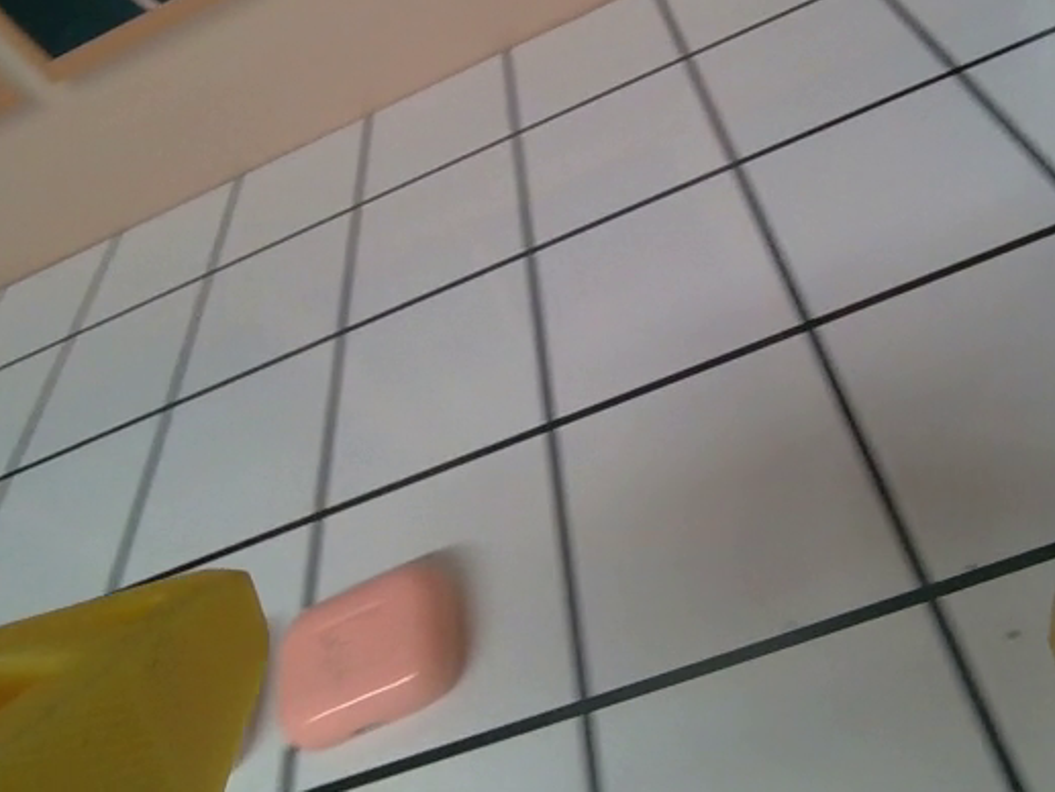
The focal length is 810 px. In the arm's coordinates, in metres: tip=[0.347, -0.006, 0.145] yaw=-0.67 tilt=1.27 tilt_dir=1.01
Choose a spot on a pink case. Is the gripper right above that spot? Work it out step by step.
Pink case: pixel (374, 654)
Spot straight below the gripper: below the image
Offset right in the image ≈ -0.129 m
Offset up in the image ≈ 0.057 m
Image right, in the arm's axes = (cos(yaw), sin(yaw)) = (cos(-0.67), sin(-0.67)) = (0.784, -0.621)
Image up, in the arm's axes = (-sin(yaw), cos(yaw)) = (0.621, 0.784)
Move = offset right × image right + offset up × image up = -0.129 × (0.784, -0.621) + 0.057 × (0.621, 0.784) = (-0.066, 0.125) m
Goal = tip + move = (0.347, -0.006) + (-0.066, 0.125) = (0.281, 0.119) m
Distance to move = √((-0.066)² + 0.125²) = 0.141 m
Lined up (within 0.02 m)? 0.141 ≥ 0.02, so no
